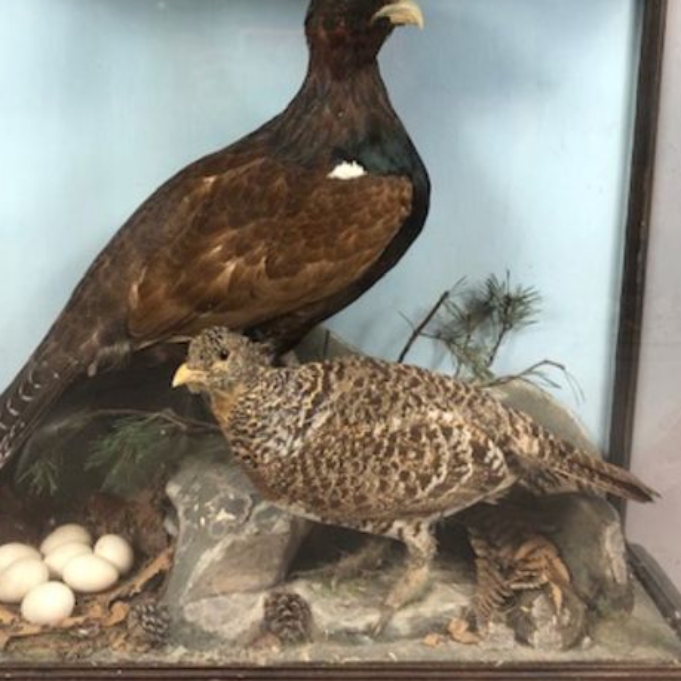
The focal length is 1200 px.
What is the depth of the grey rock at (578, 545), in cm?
146.6
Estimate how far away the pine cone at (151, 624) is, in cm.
140.1
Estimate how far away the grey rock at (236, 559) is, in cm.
141.9
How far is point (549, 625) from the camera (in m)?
1.427
